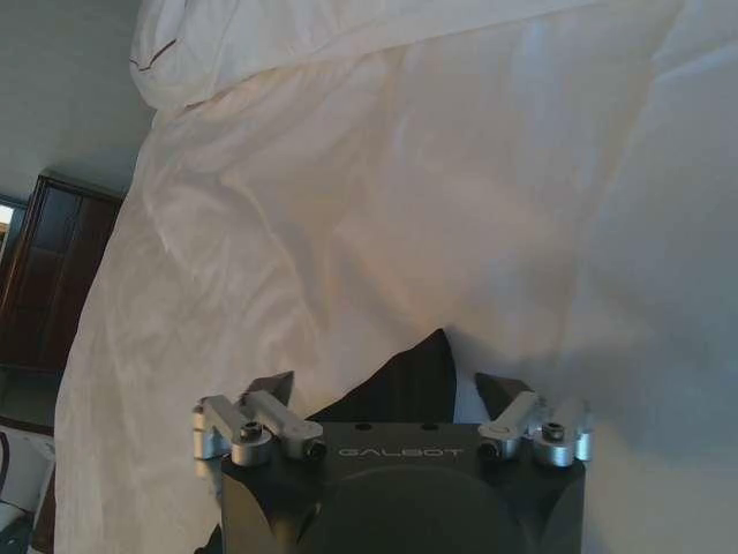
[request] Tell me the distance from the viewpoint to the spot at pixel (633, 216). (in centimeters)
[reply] 17.2 centimeters.
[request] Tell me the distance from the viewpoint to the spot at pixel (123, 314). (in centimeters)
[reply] 86.1 centimeters.
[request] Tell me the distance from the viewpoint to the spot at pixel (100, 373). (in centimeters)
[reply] 90.3 centimeters.
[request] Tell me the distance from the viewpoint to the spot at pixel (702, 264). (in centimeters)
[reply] 15.1 centimeters.
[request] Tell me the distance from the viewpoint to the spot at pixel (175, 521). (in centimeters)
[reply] 46.3 centimeters.
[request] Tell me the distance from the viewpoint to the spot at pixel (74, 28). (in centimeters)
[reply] 262.4 centimeters.
